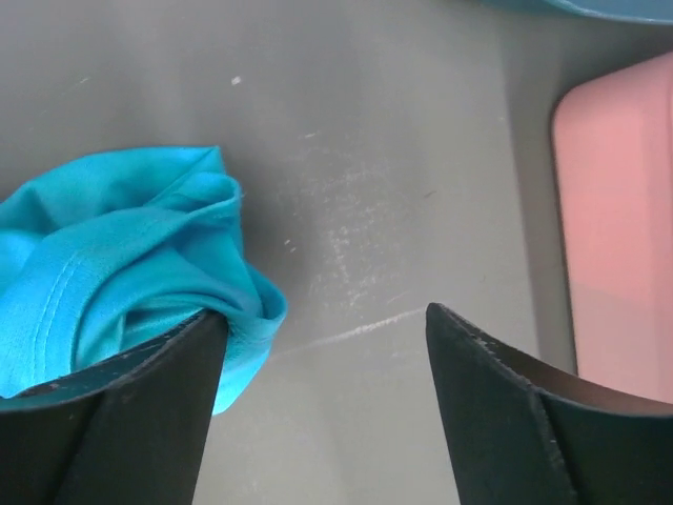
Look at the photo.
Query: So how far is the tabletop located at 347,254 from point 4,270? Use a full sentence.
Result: The real-world distance between the tabletop located at 347,254 and point 4,270 is approximately 6.3 inches.
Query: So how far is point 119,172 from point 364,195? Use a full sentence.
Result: The real-world distance between point 119,172 and point 364,195 is approximately 4.8 inches.
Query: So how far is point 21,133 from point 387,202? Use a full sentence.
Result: The real-world distance between point 21,133 and point 387,202 is approximately 7.1 inches.
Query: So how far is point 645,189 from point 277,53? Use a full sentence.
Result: The real-world distance between point 645,189 and point 277,53 is approximately 7.3 inches.
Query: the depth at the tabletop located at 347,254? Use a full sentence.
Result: The camera is separated from the tabletop located at 347,254 by 9.1 inches.
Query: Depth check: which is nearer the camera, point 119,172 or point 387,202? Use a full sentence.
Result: Comparing point 119,172 and point 387,202, the smaller distance from the camera belongs to point 119,172.
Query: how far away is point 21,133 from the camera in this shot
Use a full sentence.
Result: The estimated depth of point 21,133 from the camera is 7.3 inches.
